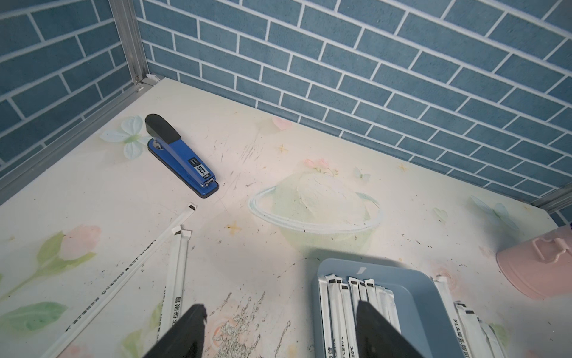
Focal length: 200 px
Looking down the gripper's axis, the fingertips are behind the blue-grey storage tray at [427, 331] by 11 cm.
Only counting the approach direction, the blue-and-black stapler at [167, 147] is forward of the fingertip plane by 25 cm.
Relative to the end effector, the blue-and-black stapler at [167, 147] falls on the left.
For a straight-on approach to the blue-grey storage tray, shift the end effector 21 cm to the right and 20 cm down.
